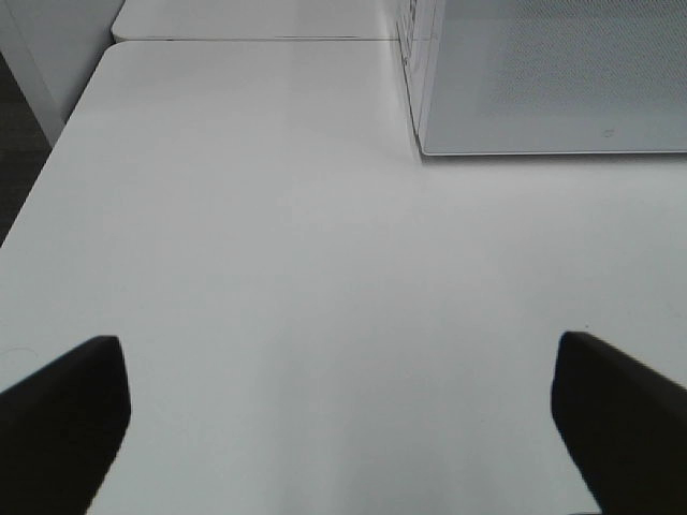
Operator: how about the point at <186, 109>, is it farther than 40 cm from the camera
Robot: yes
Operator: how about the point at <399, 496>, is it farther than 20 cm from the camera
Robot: yes
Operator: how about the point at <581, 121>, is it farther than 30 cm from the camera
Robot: yes
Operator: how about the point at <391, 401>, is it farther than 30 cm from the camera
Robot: yes
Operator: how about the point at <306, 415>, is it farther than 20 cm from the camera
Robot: yes
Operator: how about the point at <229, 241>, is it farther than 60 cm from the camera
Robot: no
